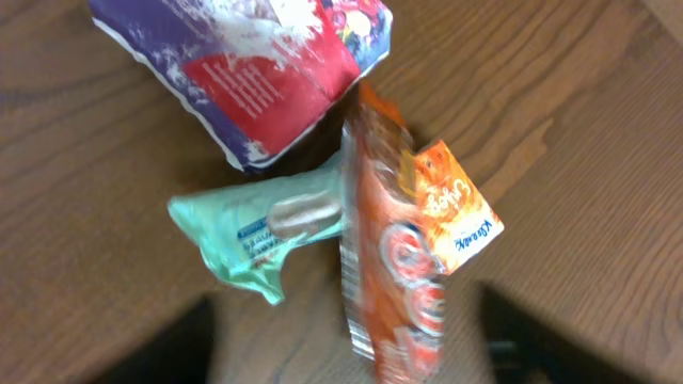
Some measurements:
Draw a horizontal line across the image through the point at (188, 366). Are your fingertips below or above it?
above
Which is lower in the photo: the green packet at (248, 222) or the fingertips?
the fingertips
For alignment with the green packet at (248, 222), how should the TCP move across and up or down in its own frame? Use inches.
left: 1.9in, down: 0.9in
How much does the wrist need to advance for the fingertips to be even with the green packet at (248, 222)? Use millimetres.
91mm
